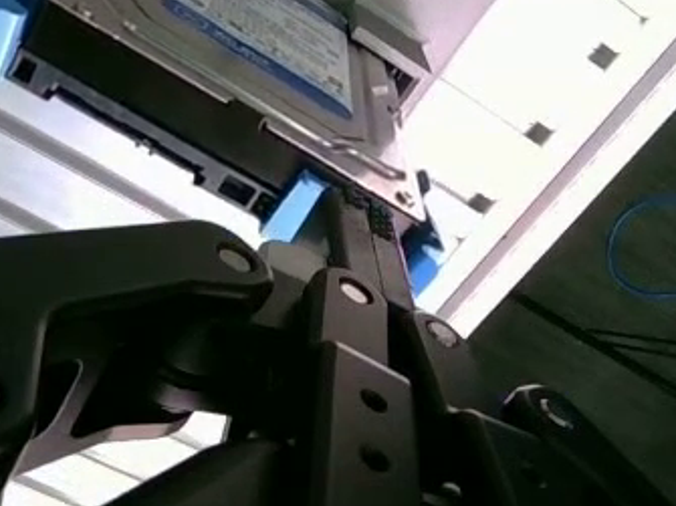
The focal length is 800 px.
Operator: What distance is there between the spot at <674, 313> and the spot at <214, 164>, in mm?
Robot: 1335
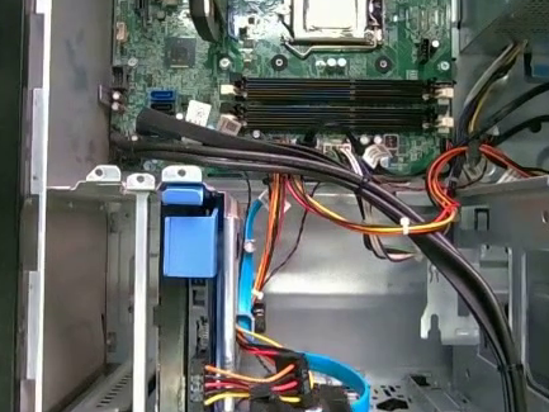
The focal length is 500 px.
Operator: What distance is there between the spot at <306, 374> and the spot at <51, 133>, in mm?
Robot: 181
